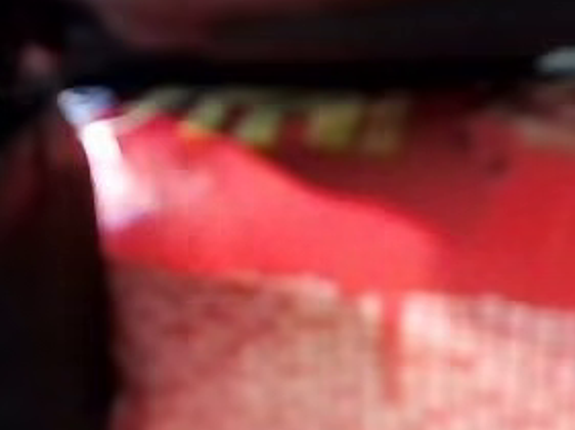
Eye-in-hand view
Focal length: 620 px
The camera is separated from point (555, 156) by 71 millimetres.
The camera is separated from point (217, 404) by 80 millimetres.
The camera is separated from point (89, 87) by 72 millimetres.
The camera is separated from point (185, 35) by 57 millimetres.
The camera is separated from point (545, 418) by 69 millimetres.
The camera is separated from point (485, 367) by 69 millimetres.
